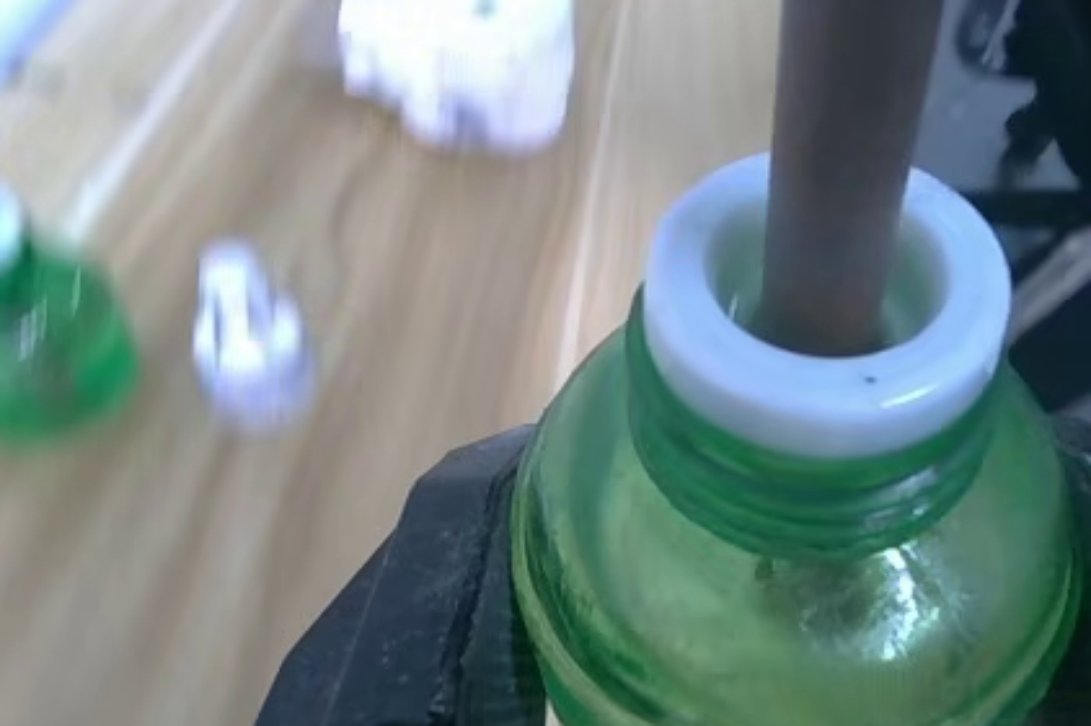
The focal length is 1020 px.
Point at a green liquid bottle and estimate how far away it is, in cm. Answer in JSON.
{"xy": [800, 582], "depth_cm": 6.5}
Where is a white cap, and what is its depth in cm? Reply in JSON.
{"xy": [254, 357], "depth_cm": 24.0}
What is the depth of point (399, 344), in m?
0.271
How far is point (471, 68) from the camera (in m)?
0.310
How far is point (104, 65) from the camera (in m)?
0.330
